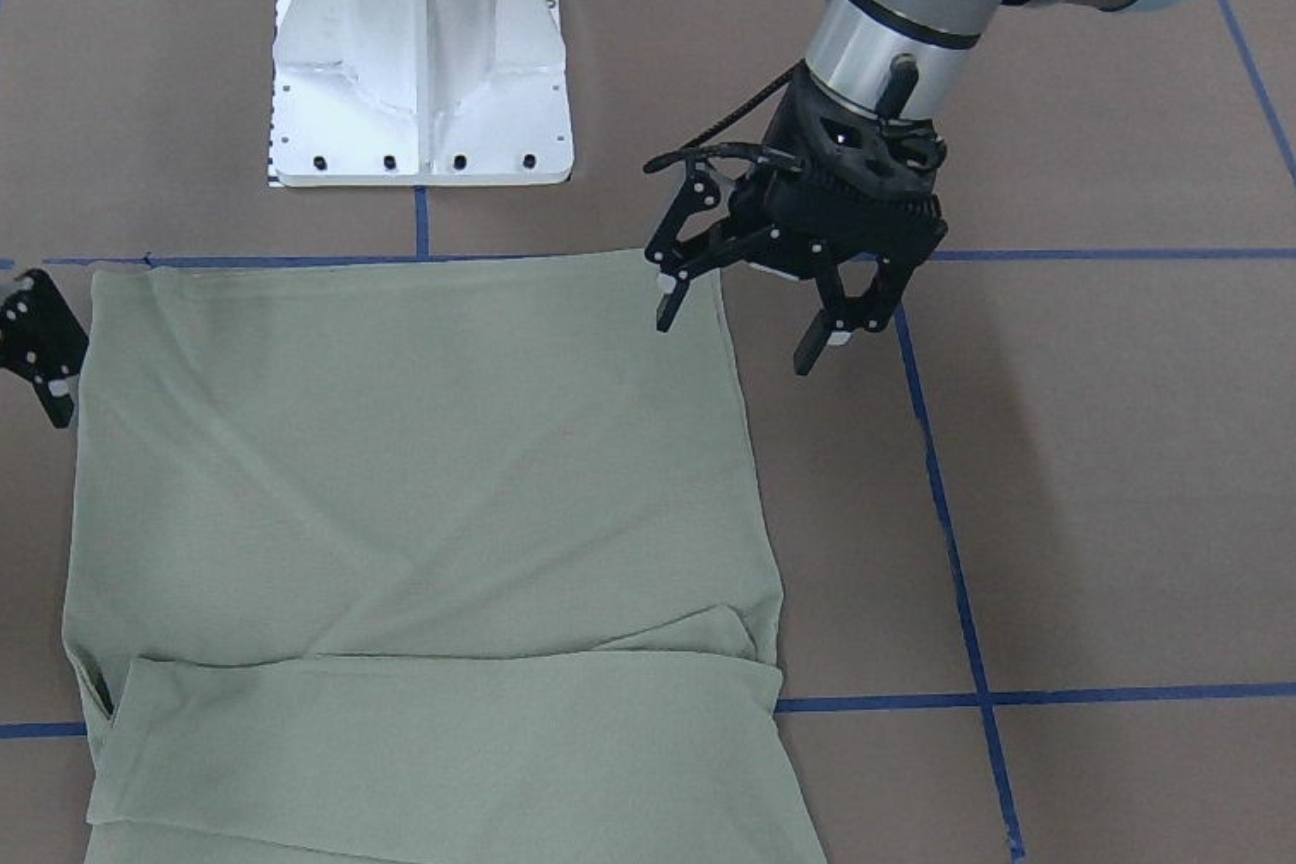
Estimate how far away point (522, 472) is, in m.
0.91
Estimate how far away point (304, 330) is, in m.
0.96
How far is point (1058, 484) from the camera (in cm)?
93.4
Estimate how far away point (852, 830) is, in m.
0.81
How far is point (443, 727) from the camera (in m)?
0.82
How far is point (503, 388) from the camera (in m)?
0.95
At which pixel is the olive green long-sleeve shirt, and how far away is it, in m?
(446, 803), 0.800 m
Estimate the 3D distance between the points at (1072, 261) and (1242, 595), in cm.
32.1
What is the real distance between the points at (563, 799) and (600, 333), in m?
0.39
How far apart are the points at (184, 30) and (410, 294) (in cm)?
37.1
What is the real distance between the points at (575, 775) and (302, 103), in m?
0.65
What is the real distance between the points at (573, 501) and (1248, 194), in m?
0.70
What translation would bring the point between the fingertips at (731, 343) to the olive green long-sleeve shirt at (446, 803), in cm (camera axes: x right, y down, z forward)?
-18.0, 29.9, 6.6
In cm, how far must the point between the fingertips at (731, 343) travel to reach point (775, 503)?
21.3
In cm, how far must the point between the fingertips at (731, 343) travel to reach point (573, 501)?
21.5
